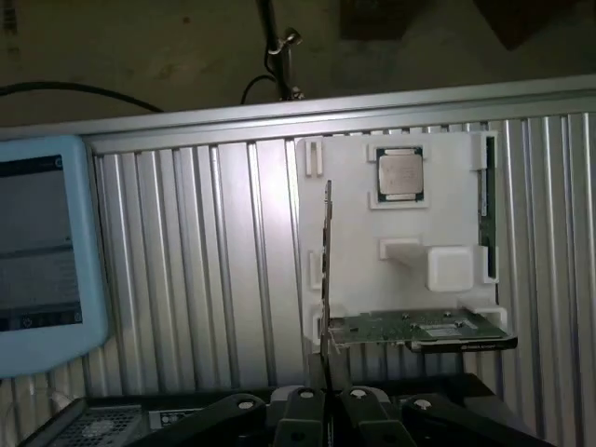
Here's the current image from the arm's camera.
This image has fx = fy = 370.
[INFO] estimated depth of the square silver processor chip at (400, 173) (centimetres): 35
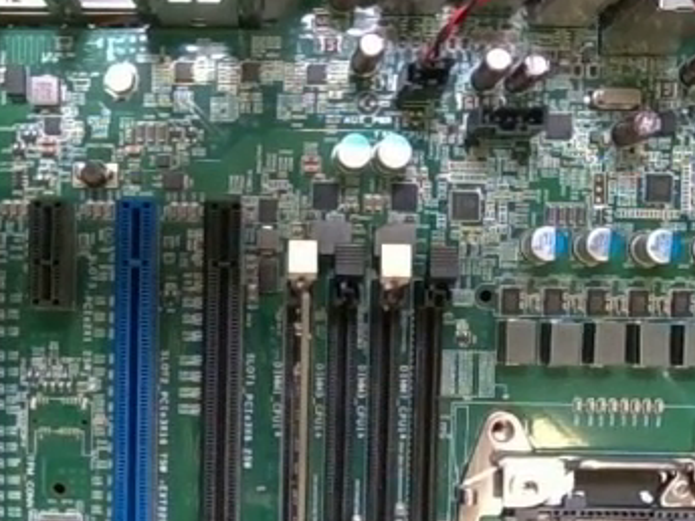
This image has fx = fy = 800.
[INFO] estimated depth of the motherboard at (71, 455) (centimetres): 19
